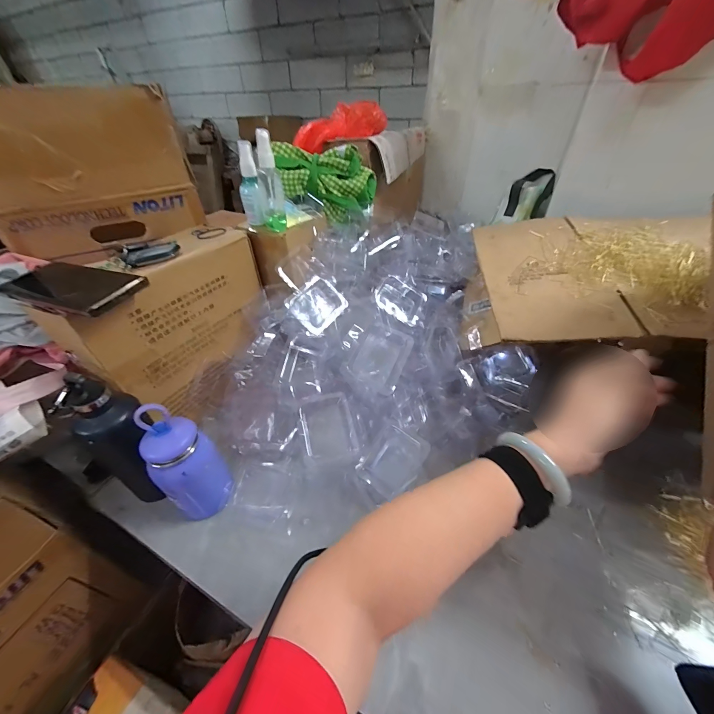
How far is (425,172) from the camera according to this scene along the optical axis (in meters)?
0.926

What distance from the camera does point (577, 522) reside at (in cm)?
41.2

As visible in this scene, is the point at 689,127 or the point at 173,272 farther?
the point at 689,127

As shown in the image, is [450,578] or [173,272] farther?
[173,272]

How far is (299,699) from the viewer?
15.1cm

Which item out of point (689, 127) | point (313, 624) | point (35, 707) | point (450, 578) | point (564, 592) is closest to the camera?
point (313, 624)

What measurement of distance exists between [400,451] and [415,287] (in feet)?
0.973

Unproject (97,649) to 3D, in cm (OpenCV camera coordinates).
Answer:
(-47.0, 53.0, 55.1)

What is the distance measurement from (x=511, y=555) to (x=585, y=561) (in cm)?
9.4

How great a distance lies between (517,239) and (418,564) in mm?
603

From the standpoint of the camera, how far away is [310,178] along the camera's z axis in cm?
57.9

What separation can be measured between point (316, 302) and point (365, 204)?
0.242 m

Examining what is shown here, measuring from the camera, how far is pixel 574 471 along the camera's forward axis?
0.258 meters

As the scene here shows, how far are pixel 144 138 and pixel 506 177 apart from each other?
2.945ft

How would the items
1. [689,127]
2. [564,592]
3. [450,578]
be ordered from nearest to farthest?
[450,578]
[564,592]
[689,127]

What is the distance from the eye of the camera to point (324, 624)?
0.181 m

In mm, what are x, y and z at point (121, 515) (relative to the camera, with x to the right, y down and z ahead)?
(-345, 232, 446)

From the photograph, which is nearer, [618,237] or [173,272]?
[173,272]

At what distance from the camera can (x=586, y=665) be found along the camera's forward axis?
31.7cm

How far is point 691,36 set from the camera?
479mm

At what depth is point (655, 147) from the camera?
589 mm

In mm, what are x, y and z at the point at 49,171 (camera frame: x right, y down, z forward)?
(-503, -303, 498)

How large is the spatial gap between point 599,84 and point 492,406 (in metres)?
0.679
